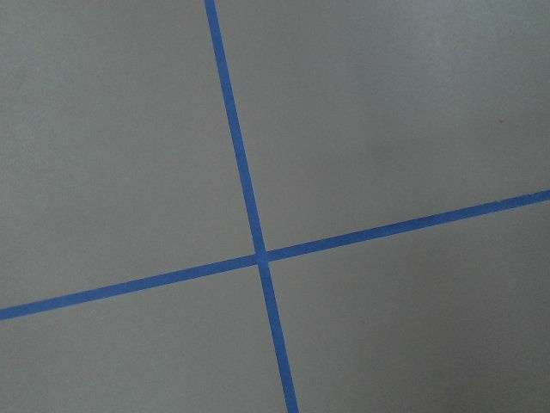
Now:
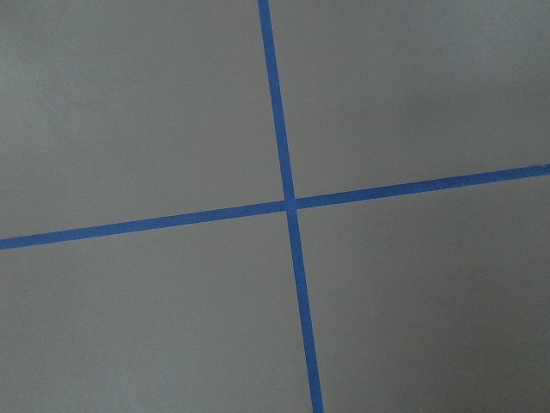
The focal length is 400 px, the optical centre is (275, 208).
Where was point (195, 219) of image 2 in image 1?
[166, 280]
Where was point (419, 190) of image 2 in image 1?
[386, 234]
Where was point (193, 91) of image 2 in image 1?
[158, 152]
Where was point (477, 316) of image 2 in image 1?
[454, 354]
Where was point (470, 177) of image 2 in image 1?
[433, 218]
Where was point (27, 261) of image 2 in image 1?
out of view
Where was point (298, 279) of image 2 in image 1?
[275, 333]
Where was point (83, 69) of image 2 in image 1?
[45, 137]
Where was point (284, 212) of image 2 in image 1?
[256, 266]
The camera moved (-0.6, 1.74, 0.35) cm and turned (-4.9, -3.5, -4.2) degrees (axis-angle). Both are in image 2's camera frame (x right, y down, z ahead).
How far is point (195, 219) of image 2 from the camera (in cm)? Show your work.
Same point in image 1: (166, 280)
Lens distortion: small
Without the rotation = (166, 280) rotated by (4.9, 3.5, 4.2) degrees = (189, 237)
Disparity in y = 237 - 219 = 18 px
Pixels from centre = 237 - 208 = 29 px
Depth = (focal length × move down - pixels from centre × move ahead) / disparity = (400 × 1.74 - 29 × 0.35) / 18 = (696 - 10.15) / 18 = 685.85 / 18 = 38.1 cm
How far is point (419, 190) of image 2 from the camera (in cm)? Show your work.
Same point in image 1: (386, 234)
Lens distortion: small
Without the rotation = (386, 234) rotated by (4.9, 3.5, 4.2) degrees = (411, 209)
Disparity in y = 209 - 190 = 19 px
Pixels from centre = 209 - 208 = 1 px
Depth = (focal length × move down - pixels from centre × move ahead) / disparity = (400 × 1.74 - 1 × 0.35) / 19 = (696 - 0.35) / 19 = 695.65 / 19 = 36.6 cm
